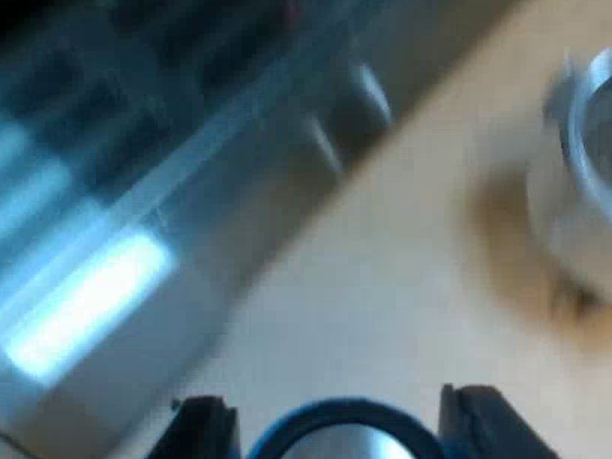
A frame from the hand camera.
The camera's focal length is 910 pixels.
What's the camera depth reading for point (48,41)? It's about 9 inches away.
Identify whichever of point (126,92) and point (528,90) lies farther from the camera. Point (528,90) is more distant.
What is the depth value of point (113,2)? About 10 inches from the camera.
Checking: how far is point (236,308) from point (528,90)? ~5 inches
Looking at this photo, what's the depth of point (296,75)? Depth: 9 inches.
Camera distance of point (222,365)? It's about 10 inches away.
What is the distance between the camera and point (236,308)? Its depth is about 10 inches.
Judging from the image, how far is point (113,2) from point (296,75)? Close to 2 inches.
